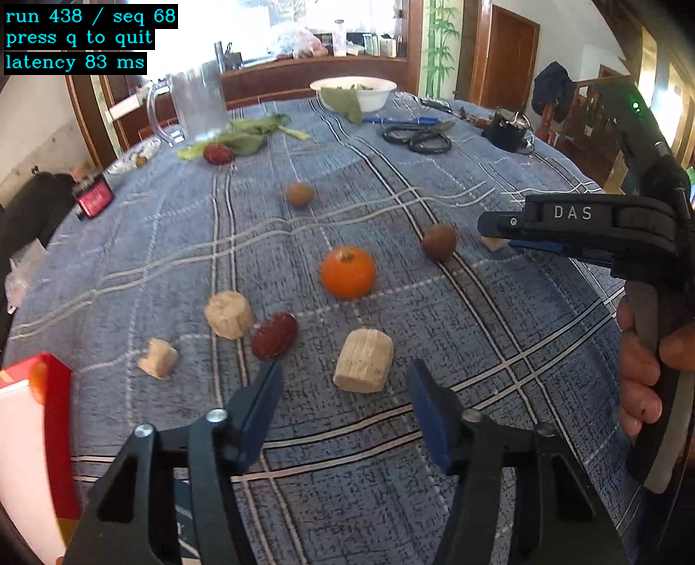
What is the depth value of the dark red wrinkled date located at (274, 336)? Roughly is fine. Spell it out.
Thirteen centimetres.
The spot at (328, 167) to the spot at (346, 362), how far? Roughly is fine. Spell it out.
Twenty-one centimetres.
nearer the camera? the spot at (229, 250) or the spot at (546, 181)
The spot at (229, 250).
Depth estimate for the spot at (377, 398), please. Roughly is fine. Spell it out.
Twelve centimetres.
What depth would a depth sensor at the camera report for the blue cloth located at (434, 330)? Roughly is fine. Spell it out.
Fifteen centimetres.
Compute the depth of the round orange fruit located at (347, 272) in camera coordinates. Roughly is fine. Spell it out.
Fourteen centimetres.
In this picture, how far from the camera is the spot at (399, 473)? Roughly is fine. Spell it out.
Ten centimetres.
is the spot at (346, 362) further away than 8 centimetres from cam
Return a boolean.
True
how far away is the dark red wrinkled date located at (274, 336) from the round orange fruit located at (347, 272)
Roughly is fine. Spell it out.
Five centimetres.
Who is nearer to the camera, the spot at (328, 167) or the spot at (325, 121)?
The spot at (328, 167).
